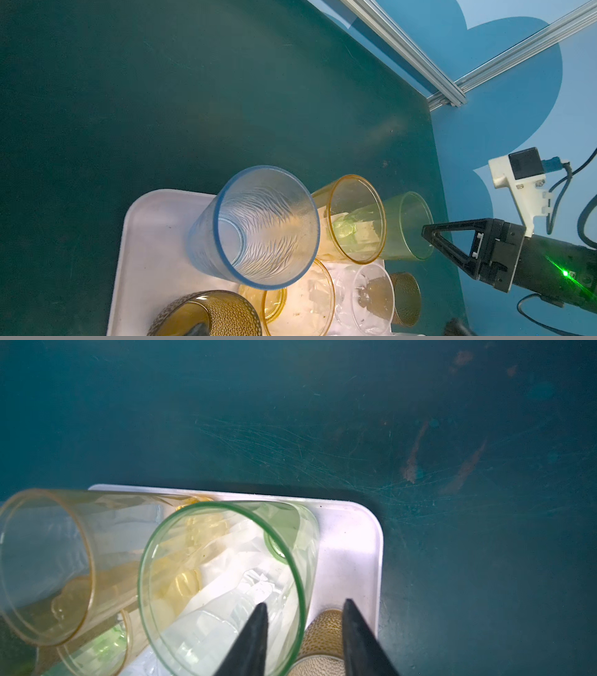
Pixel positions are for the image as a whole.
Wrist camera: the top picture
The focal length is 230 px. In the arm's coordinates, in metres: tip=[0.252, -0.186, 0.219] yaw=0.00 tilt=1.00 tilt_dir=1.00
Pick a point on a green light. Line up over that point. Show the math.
Green light: pixel (566, 273)
Where the gripper would land: (198, 303)
Offset right in the image ≈ 0.256 m
Offset up in the image ≈ 0.023 m
Image right, in the arm's axes = (cos(yaw), sin(yaw)) = (cos(0.00), sin(0.00)) = (1.000, 0.000)
Image up, in the arm's axes = (-sin(yaw), cos(yaw)) = (0.000, 1.000)
Move = offset right × image right + offset up × image up = 0.256 × (1.000, 0.000) + 0.023 × (0.000, 1.000) = (0.256, 0.023) m
Goal = tip + move = (0.252, -0.186) + (0.256, 0.023) = (0.508, -0.163) m
Distance to move = √(0.256² + 0.023²) = 0.257 m
Already lined up (within 0.02 m)? 0.257 ≥ 0.02, so no
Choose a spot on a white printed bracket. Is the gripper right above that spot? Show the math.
White printed bracket: pixel (515, 185)
Where the gripper would land: (198, 303)
Offset right in the image ≈ 0.239 m
Offset up in the image ≈ 0.108 m
Image right, in the arm's axes = (cos(yaw), sin(yaw)) = (cos(0.00), sin(0.00)) = (1.000, 0.000)
Image up, in the arm's axes = (-sin(yaw), cos(yaw)) = (0.000, 1.000)
Move = offset right × image right + offset up × image up = 0.239 × (1.000, 0.000) + 0.108 × (0.000, 1.000) = (0.239, 0.108) m
Goal = tip + move = (0.252, -0.186) + (0.239, 0.108) = (0.491, -0.078) m
Distance to move = √(0.239² + 0.108²) = 0.262 m
Lined up (within 0.02 m)? 0.262 ≥ 0.02, so no
